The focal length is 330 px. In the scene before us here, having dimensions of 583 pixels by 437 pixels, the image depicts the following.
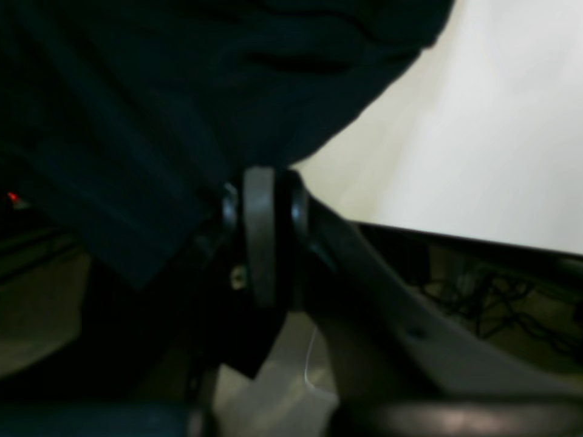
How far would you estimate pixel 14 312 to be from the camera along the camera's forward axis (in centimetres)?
80.1

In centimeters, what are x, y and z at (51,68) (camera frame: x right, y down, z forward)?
(-10.4, -6.5, 13.9)

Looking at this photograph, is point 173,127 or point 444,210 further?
point 444,210

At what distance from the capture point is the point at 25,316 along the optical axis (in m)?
0.81

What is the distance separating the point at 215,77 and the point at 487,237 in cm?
19.2

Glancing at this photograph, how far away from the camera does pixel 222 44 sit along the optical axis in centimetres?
15.3

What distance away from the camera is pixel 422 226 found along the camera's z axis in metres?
0.21

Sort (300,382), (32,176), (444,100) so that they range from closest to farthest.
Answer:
(32,176), (444,100), (300,382)

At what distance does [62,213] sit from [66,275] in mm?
829

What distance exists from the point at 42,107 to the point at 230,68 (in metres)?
0.09

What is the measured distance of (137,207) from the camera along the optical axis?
0.499 feet

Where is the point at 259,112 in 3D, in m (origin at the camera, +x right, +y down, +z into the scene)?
(-0.016, -0.051, 0.161)

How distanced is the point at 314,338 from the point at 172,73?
0.97 metres

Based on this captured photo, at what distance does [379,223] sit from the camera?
202mm

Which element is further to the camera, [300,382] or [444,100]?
[300,382]

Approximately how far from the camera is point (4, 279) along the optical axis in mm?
319

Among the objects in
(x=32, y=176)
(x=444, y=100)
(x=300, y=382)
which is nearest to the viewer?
(x=32, y=176)

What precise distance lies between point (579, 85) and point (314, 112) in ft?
0.60

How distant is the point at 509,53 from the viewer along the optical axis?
20.4 cm

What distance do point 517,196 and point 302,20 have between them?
17.3cm

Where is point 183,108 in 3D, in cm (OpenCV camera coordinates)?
(-5.1, -5.1, 15.3)

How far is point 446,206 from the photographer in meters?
0.21
